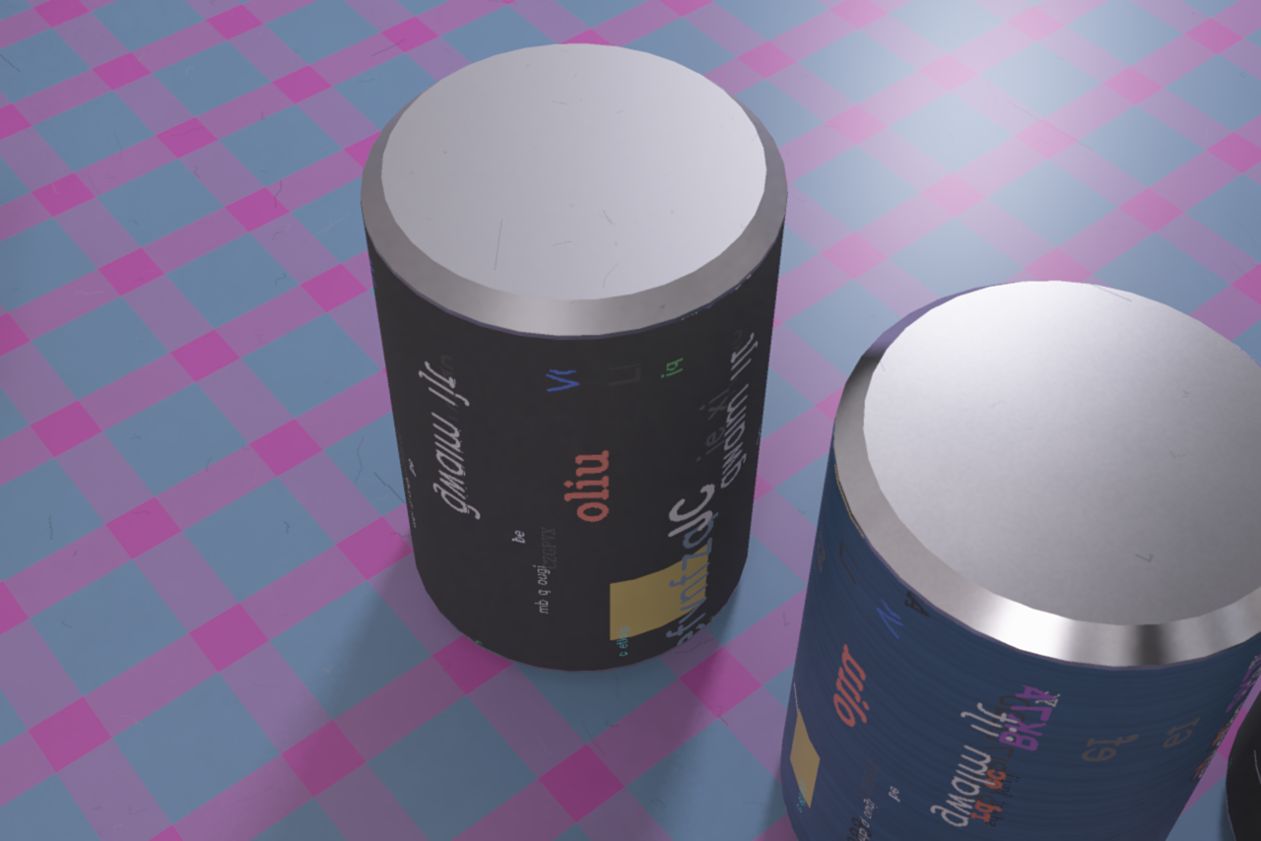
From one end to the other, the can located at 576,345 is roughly 13 cm.
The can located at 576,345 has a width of 7 cm.
